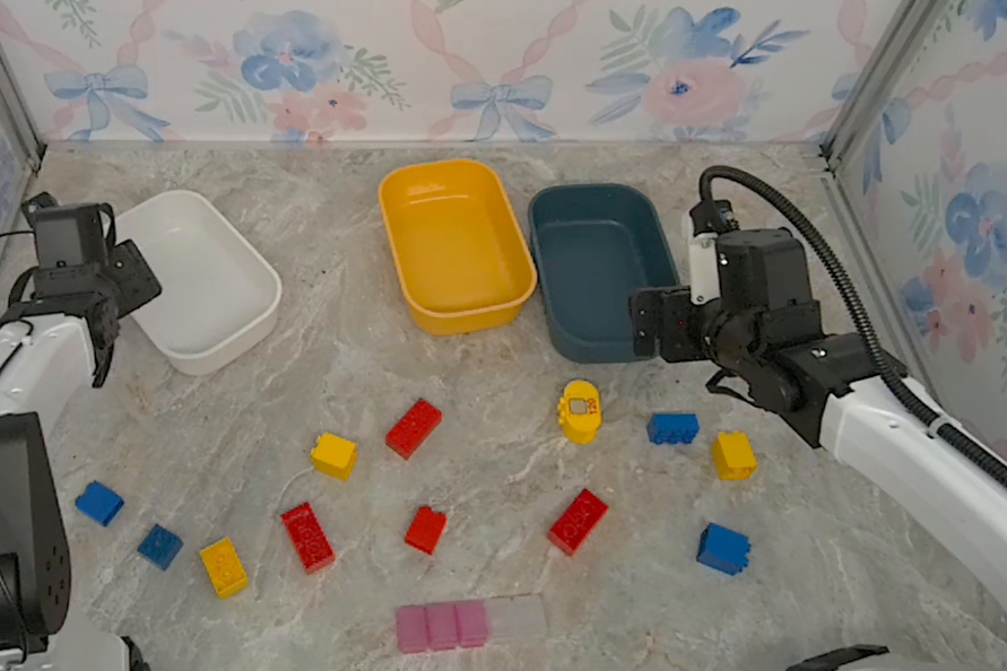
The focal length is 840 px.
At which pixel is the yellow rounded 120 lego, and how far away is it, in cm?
(581, 400), 94.6 cm
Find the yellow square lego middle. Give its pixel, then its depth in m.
(332, 455), 0.909 m
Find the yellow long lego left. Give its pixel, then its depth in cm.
(222, 556), 84.8 cm
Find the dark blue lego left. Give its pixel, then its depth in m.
(161, 546), 0.858 m
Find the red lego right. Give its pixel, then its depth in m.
(586, 507), 0.880 m
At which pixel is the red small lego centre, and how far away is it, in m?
(427, 525), 0.881 m
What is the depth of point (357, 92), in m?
1.20
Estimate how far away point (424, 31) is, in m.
1.12
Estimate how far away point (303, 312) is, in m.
1.05
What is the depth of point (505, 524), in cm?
88.8
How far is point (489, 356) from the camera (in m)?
1.02
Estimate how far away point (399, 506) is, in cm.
89.8
